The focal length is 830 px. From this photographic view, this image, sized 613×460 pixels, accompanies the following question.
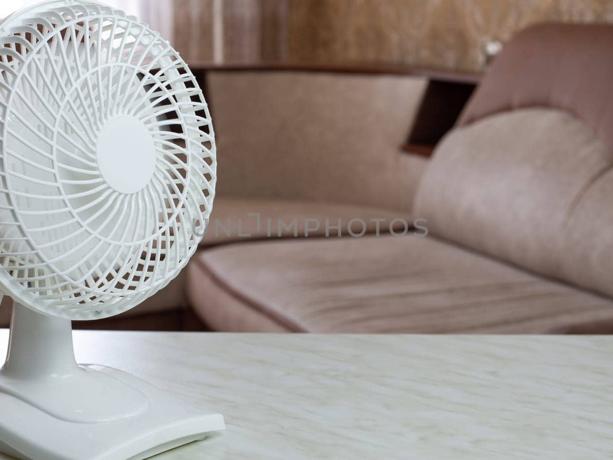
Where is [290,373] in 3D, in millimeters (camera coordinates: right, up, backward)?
(-12, -108, -629)

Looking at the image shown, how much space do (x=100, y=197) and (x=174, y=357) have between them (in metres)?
0.23

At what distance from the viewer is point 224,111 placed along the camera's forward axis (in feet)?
9.30

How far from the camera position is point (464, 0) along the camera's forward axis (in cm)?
291

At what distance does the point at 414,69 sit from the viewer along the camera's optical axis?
105 inches

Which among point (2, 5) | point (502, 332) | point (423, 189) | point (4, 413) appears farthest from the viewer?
point (2, 5)

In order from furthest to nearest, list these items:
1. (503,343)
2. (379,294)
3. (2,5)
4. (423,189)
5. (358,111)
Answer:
(2,5), (358,111), (423,189), (379,294), (503,343)

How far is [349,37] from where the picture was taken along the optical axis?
144 inches

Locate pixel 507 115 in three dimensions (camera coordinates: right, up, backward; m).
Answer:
(0.50, 0.29, -2.07)

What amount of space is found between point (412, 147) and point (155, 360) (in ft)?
6.67

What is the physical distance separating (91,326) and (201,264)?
34cm

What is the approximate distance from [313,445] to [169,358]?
0.19m

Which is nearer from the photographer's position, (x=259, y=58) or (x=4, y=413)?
(x=4, y=413)

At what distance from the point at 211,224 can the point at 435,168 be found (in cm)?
64

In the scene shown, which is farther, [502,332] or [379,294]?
[379,294]

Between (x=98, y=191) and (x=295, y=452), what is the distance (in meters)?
0.19

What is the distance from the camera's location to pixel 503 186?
1908mm

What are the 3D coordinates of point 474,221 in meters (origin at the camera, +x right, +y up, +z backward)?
(0.40, 0.02, -1.99)

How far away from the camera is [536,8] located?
259cm

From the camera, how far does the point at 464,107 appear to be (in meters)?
2.67

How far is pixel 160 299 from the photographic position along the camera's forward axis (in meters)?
2.24

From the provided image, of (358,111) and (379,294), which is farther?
(358,111)

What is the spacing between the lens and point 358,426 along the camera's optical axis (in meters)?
0.54
